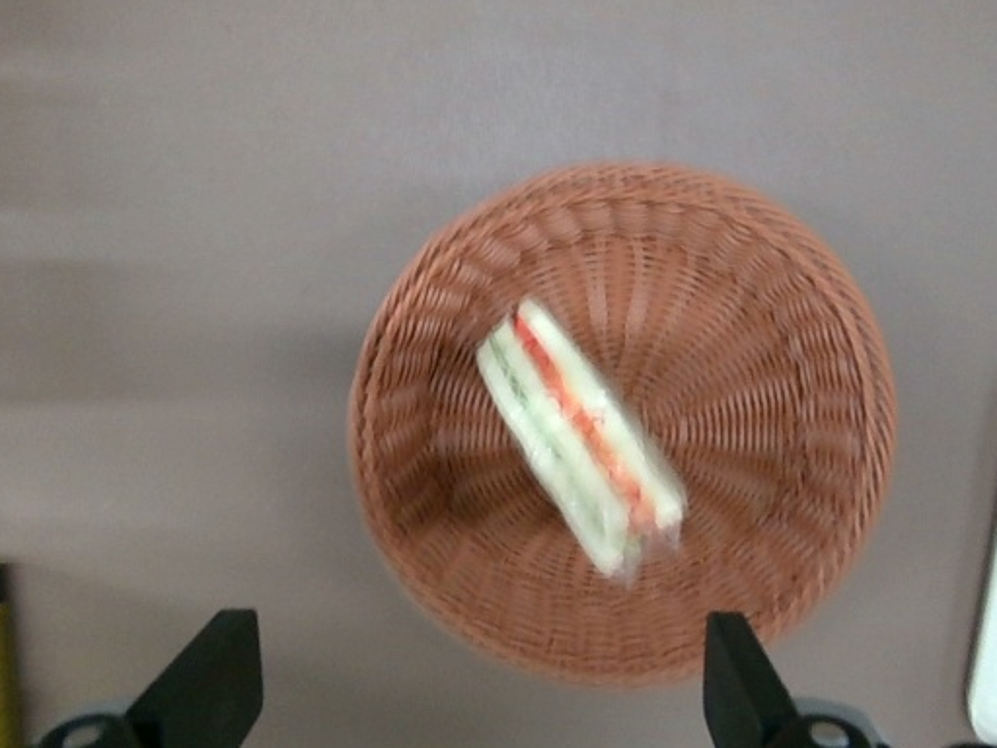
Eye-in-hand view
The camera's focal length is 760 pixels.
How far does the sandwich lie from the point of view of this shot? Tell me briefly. I'd say 36.8 centimeters.
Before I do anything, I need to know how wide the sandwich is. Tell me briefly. 5.6 centimeters
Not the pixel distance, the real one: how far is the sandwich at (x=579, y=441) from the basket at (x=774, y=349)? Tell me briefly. Estimated: 14.2 centimeters.
